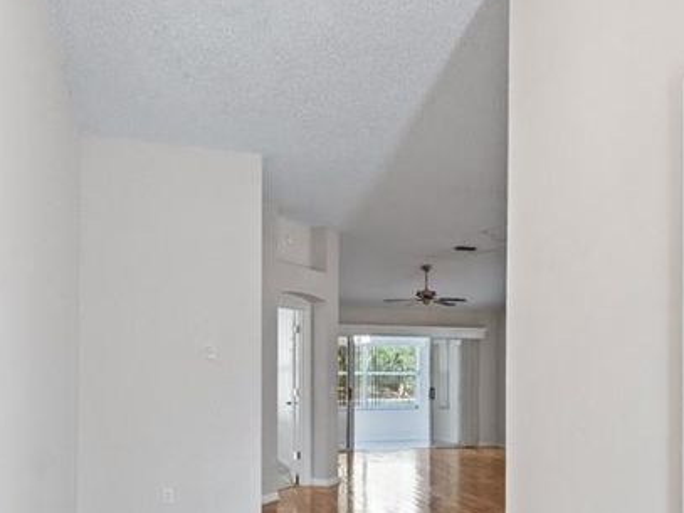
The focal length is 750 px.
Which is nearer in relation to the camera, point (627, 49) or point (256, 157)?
point (627, 49)

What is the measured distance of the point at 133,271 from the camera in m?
5.40

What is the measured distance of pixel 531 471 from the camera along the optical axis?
254cm

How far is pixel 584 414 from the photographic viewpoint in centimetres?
225

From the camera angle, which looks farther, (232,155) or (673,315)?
(232,155)

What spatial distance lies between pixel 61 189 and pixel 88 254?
1198 millimetres

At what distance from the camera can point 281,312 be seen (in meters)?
8.29

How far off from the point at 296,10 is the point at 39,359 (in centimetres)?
186

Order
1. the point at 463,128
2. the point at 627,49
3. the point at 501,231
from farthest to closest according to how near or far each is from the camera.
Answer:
the point at 501,231, the point at 463,128, the point at 627,49

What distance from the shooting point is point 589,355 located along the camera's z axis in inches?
88.8

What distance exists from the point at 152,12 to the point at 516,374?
7.49 ft

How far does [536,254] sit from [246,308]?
130 inches

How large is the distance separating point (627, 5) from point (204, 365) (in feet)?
13.2

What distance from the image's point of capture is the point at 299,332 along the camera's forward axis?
8.48m

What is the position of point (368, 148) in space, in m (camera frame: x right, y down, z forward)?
(0.23, -0.74, 5.56)

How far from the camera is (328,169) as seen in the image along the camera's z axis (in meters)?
6.10

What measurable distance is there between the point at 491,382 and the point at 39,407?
10619 millimetres

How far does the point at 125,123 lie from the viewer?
5208 millimetres

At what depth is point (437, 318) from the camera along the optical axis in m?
12.9

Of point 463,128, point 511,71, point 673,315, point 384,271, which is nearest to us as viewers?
point 673,315

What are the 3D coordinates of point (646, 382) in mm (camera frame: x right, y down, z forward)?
(848, 348, 1959)

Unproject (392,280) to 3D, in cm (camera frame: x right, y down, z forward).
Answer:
(79, 39, 1122)

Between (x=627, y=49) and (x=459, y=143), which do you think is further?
(x=459, y=143)
